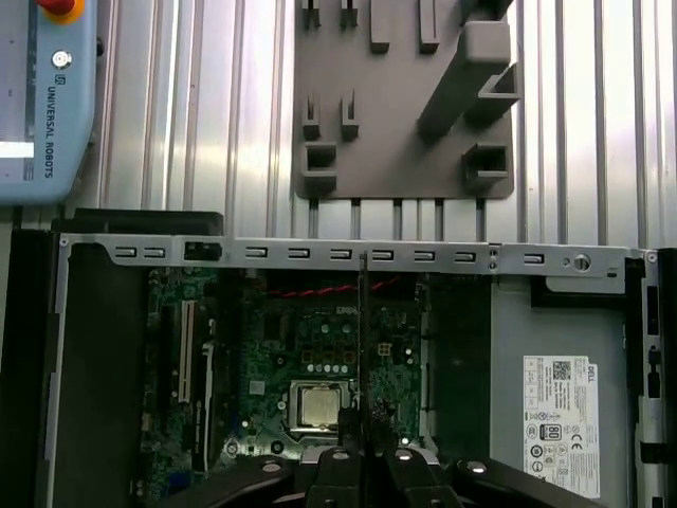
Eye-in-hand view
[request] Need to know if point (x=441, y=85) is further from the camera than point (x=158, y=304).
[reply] Nope
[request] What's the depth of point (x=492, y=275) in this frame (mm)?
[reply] ~238 millimeters
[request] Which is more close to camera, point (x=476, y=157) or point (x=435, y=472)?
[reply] Point (x=435, y=472)
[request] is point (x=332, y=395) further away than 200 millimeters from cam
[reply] Yep
